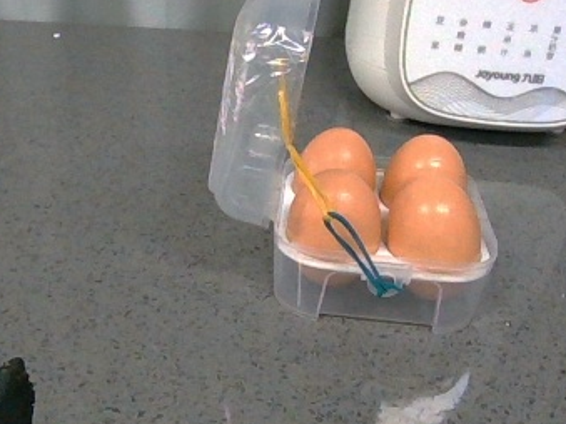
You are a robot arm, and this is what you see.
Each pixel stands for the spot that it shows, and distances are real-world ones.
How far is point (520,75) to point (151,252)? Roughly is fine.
about 28 cm
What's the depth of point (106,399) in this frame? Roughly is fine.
about 25 cm
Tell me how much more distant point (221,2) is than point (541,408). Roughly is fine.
about 45 cm
